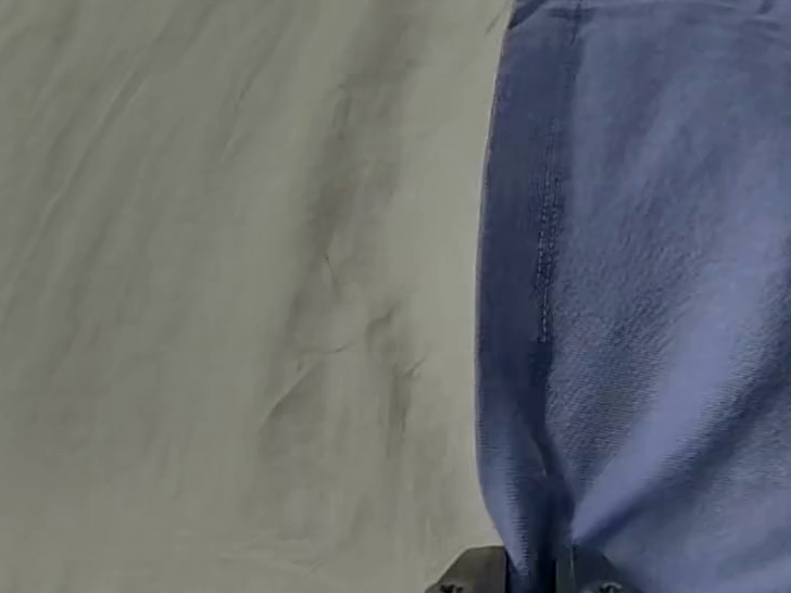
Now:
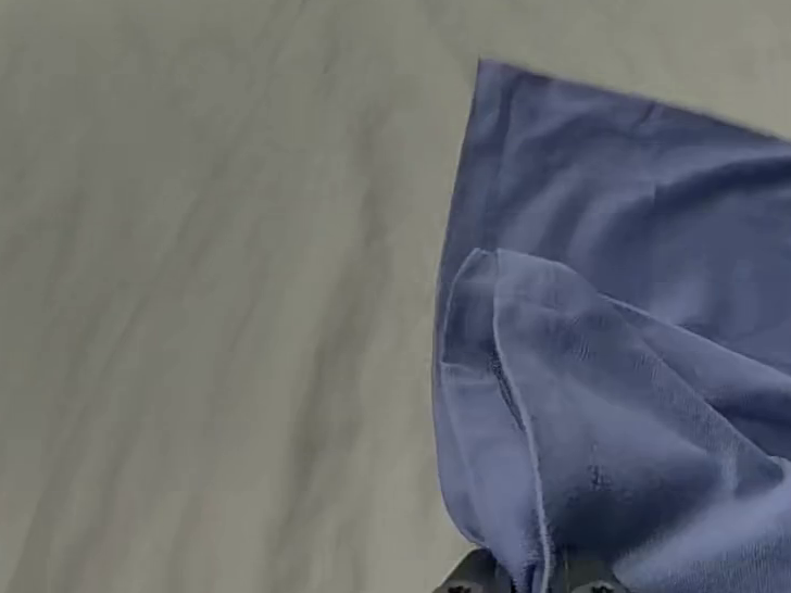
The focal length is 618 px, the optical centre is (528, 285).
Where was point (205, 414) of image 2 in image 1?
[205, 172]
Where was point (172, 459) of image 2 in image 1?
[159, 233]
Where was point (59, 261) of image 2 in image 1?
[54, 51]
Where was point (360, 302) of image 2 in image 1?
[410, 26]
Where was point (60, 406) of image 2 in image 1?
[37, 197]
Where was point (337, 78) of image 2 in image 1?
out of view
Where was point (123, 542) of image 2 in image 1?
[91, 347]
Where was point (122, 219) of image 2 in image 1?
out of view
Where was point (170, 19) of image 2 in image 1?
out of view
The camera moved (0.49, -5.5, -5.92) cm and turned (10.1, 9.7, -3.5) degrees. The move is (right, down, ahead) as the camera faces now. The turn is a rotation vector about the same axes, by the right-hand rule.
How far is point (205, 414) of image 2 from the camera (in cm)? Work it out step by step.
Same point in image 1: (205, 172)
Lens distortion: too large to triangulate
Depth by eye: about 19.2 cm
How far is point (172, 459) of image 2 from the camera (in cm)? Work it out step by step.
Same point in image 1: (159, 233)
Lens distortion: too large to triangulate
Depth by eye: about 18.0 cm
